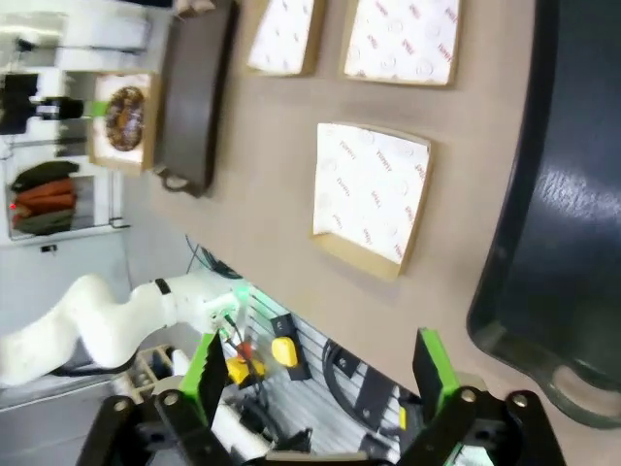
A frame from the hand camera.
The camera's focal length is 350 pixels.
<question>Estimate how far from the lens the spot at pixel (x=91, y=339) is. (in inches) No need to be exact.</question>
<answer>Close to 23in.</answer>
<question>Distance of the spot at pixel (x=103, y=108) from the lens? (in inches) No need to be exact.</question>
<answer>Looks like 17in.</answer>
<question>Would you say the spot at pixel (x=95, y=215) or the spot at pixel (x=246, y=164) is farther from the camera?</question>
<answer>I'd go with the spot at pixel (x=95, y=215).</answer>
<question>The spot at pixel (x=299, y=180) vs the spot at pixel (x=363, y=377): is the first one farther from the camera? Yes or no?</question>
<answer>No.</answer>
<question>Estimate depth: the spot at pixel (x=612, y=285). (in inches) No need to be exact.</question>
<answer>8in.</answer>
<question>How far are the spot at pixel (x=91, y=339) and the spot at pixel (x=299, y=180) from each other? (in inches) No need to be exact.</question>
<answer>Roughly 21in.</answer>
